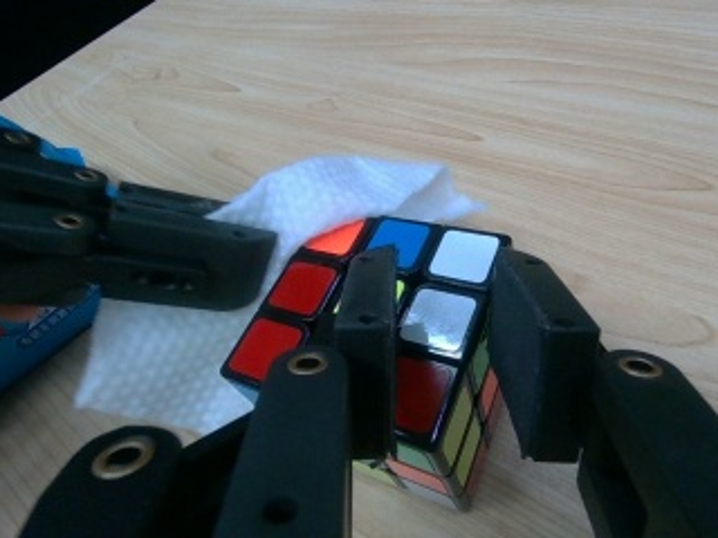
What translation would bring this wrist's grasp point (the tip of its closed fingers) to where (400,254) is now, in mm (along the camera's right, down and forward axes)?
(-8, -12, -6)

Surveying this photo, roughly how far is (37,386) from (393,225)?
0.18 metres

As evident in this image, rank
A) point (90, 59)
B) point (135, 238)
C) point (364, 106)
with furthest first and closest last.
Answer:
point (90, 59)
point (364, 106)
point (135, 238)

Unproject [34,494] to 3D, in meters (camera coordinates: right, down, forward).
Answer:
(-0.114, 0.079, 0.179)

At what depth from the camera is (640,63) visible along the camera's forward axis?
0.23m

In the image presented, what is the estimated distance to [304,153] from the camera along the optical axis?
0.860ft

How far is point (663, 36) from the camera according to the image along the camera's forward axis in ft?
0.78

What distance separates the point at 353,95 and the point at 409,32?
0.230 ft

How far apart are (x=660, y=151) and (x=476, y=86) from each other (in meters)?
0.10

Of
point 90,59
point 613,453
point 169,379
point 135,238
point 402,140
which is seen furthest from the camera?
point 90,59

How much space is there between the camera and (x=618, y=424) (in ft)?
0.20

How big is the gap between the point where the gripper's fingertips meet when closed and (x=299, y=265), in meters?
0.03

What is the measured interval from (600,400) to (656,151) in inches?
6.68

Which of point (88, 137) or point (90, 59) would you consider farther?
point (90, 59)

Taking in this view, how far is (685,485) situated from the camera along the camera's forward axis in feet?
0.16

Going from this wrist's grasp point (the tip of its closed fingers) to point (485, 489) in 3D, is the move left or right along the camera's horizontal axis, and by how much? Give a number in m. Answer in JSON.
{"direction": "right", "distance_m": 0.019}

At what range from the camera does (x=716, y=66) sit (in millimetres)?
214

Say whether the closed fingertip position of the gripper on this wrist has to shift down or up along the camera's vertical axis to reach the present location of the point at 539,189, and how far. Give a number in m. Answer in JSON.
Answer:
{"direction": "up", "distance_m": 0.042}

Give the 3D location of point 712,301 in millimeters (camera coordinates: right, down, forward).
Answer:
(114, 11, 148)

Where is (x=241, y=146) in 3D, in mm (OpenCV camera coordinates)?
(-67, -70, 284)

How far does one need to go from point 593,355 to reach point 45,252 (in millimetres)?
109

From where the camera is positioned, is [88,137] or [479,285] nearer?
[479,285]

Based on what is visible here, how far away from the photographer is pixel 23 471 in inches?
7.33

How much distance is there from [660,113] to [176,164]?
0.25 meters

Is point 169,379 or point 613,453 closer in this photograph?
point 613,453

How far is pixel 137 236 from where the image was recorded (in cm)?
12.1

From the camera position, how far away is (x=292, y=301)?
4.20 inches
